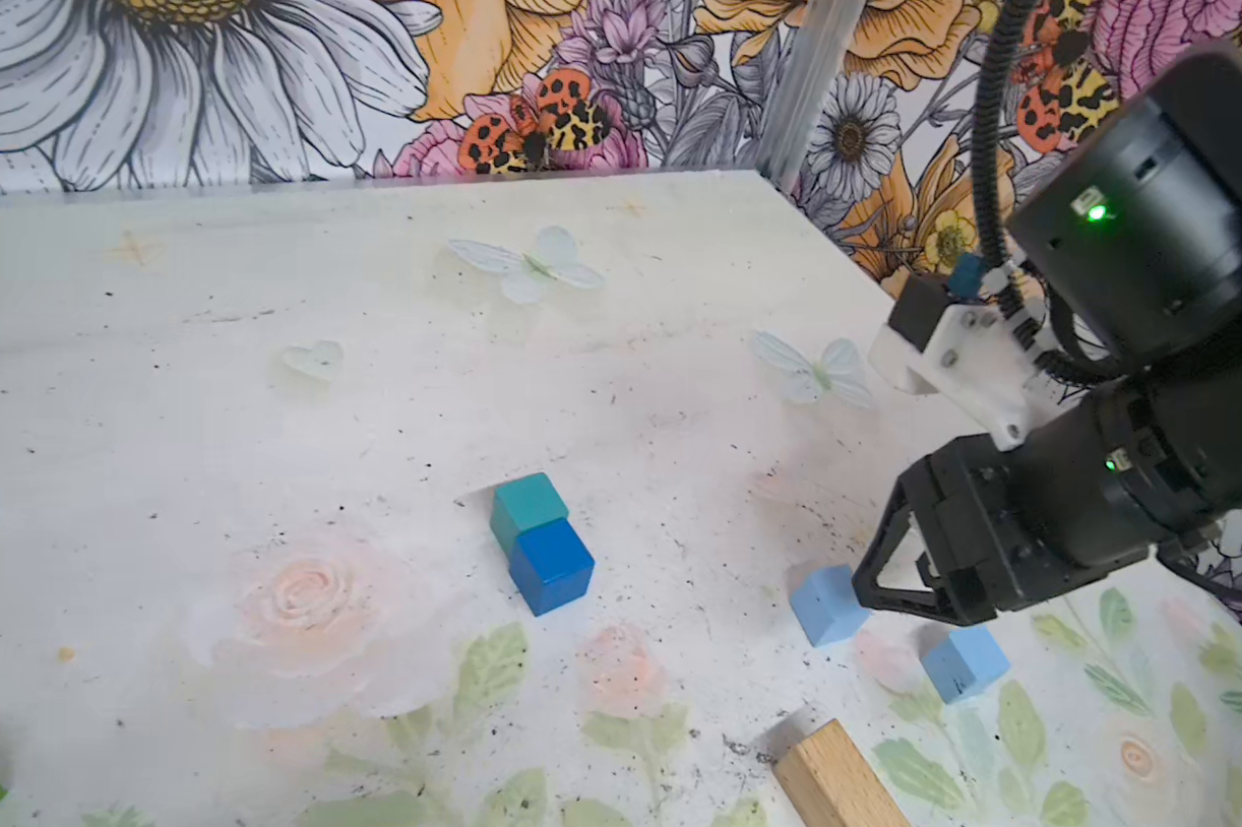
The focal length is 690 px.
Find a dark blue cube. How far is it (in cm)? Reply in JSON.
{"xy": [548, 555], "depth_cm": 34.2}
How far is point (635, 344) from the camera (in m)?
0.516
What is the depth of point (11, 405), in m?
0.338
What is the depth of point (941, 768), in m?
0.370
